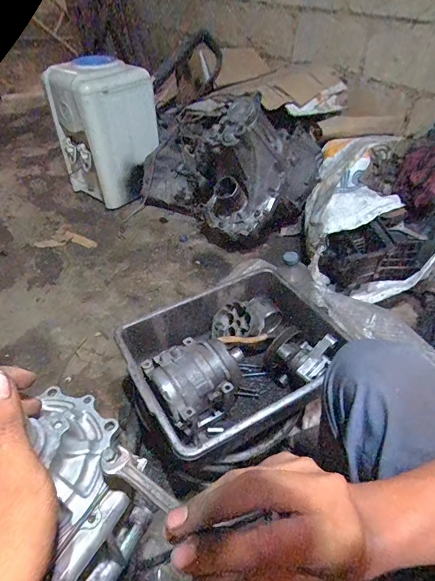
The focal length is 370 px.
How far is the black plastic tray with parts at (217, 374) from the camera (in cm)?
74.6
